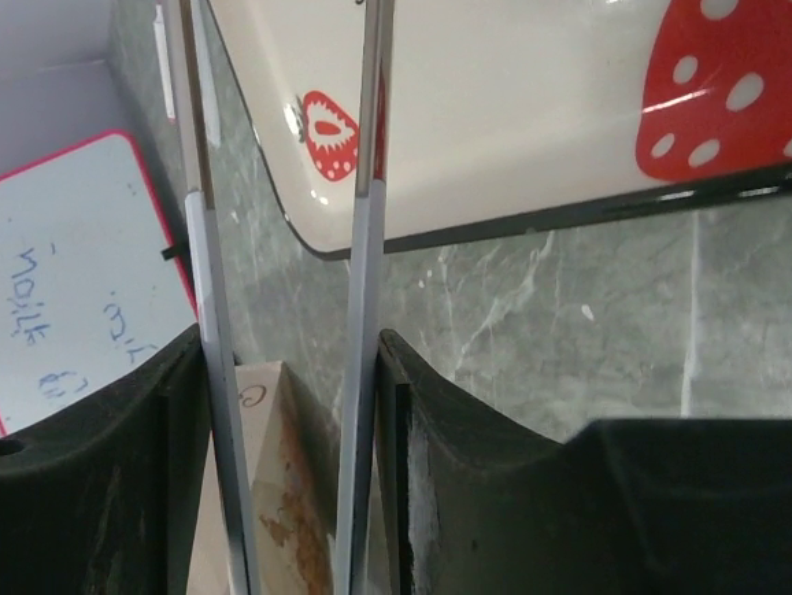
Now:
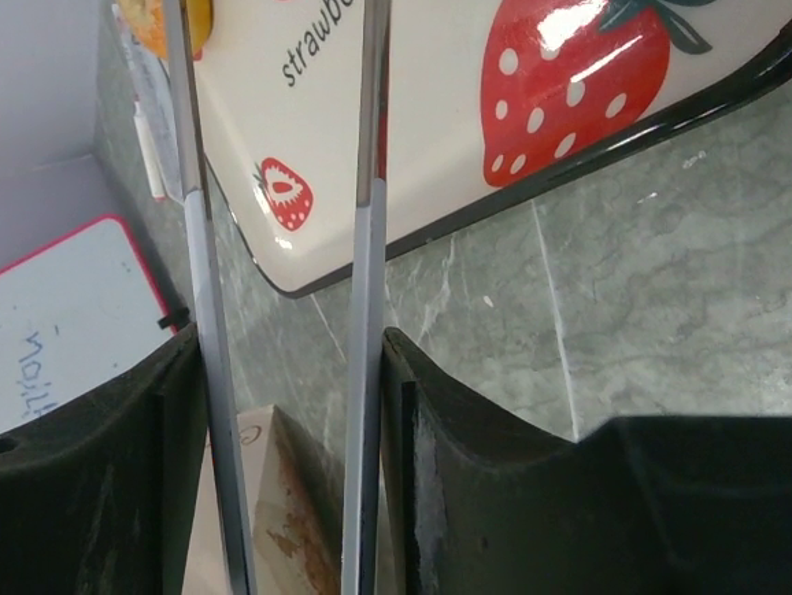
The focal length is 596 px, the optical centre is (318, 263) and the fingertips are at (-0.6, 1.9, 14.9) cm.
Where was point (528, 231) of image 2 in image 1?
[676, 238]
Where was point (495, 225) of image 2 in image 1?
[624, 223]
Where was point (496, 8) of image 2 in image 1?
out of view
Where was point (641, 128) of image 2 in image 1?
out of view
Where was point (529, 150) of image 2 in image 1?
[721, 136]
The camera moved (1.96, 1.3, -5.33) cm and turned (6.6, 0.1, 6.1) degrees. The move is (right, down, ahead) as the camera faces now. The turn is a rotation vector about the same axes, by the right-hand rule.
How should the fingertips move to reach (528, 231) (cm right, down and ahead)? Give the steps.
Match in image 1: (676, 238)
Lens distortion: small
With the camera's turn undone = (676, 238) rotated by (-6.6, -0.1, -6.1) degrees = (673, 269)
Shift in x = 673 - 528 = 145 px
Pixels from centre = 673 - 318 = 355 px
Depth = (focal length * move right - pixels from centre * move ahead) / shift = (596 * 1.96 - 355 * (-5.33)) / 145 = (1168.16 - (-1892.15)) / 145 = 3060.31 / 145 = 21.1 cm
Right of the camera = (x - centre x) * depth / focal length = (528 - 318) * 21.1 / 596 = 7.4 cm
Down from the camera = (y - centre y) * depth / focal length = (231 - 263) * 21.1 / 596 = -1.1 cm
Offset = (right, down, depth) - fingertips = (7.4, -1.1, 21.1) - (-0.6, 1.9, 14.9) = (8.0, -3.0, 6.2) cm
Between the fingers? no
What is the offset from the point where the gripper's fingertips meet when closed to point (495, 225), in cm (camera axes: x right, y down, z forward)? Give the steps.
Match in image 1: (624, 223)
Lens distortion: small
With the camera's turn undone = (624, 223) rotated by (-6.6, -0.1, -6.1) degrees = (619, 260)
Shift in x = 619 - 495 = 124 px
Pixels from centre = 619 - 318 = 301 px
Depth = (focal length * move right - pixels from centre * move ahead) / shift = (596 * 1.96 - 301 * (-5.33)) / 124 = (1168.16 - (-1604.33)) / 124 = 2772.49 / 124 = 22.4 cm
Right of the camera = (x - centre x) * depth / focal length = (495 - 318) * 22.4 / 596 = 6.7 cm
Down from the camera = (y - centre y) * depth / focal length = (225 - 263) * 22.4 / 596 = -1.4 cm
Offset = (right, down, depth) - fingertips = (6.7, -1.4, 22.4) - (-0.6, 1.9, 14.9) = (7.3, -3.3, 7.5) cm
Between the fingers? no
